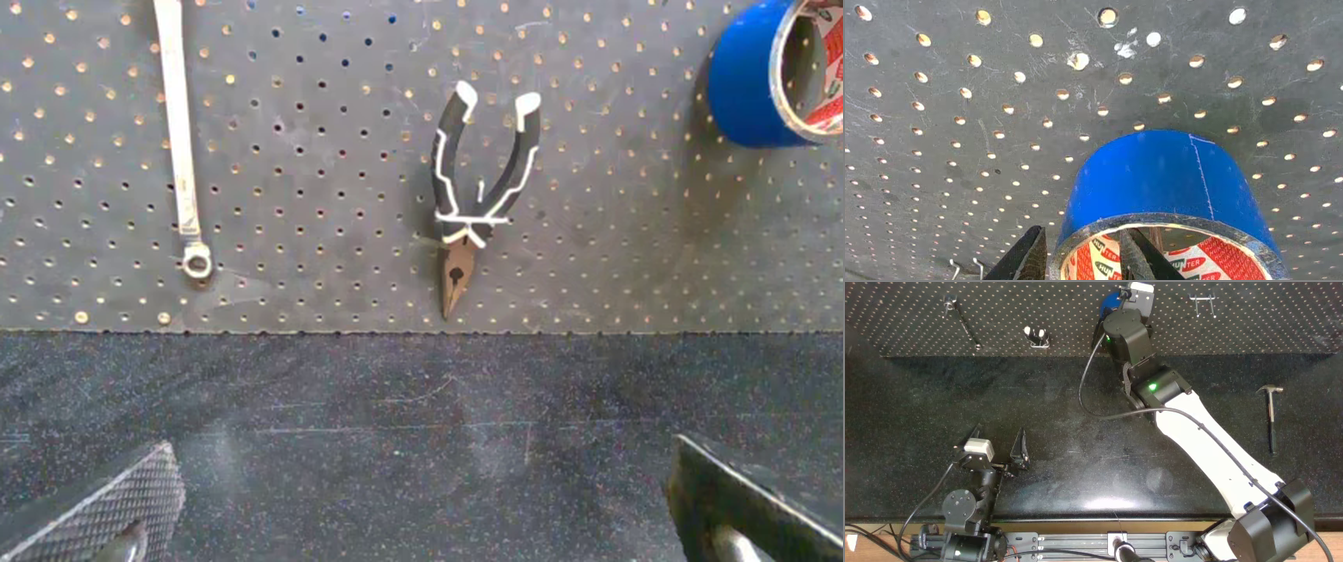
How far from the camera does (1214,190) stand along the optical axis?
10.1cm

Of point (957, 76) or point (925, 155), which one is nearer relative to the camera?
point (957, 76)

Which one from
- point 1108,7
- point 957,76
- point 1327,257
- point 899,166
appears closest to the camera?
point 1108,7

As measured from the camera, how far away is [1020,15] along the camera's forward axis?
0.089m

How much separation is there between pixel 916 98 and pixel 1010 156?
1.97 inches

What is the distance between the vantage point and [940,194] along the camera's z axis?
6.85 inches

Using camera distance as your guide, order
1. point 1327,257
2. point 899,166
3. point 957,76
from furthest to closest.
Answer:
point 1327,257, point 899,166, point 957,76

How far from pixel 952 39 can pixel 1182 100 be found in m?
0.088

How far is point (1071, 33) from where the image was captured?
0.305 feet

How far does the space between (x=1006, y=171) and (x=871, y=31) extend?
8.6 cm

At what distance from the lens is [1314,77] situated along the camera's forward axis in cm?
10.3

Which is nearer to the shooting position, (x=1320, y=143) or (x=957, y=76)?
(x=957, y=76)

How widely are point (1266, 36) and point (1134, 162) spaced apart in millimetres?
61

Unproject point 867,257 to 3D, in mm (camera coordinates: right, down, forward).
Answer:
(-235, 122, 278)

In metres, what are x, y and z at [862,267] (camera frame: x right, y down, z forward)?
(-0.262, 0.145, 0.304)

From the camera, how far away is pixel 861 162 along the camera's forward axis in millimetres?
152

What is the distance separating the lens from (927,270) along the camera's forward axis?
29.9 centimetres

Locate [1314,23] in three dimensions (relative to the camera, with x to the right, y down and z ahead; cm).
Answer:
(6.7, -3.6, 8.9)

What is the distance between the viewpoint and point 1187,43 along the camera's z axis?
0.094 m

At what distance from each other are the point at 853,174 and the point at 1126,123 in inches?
6.54

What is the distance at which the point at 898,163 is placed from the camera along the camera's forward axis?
0.152 meters

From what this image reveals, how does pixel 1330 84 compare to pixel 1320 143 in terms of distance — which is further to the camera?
pixel 1320 143

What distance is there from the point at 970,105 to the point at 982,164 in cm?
4.2
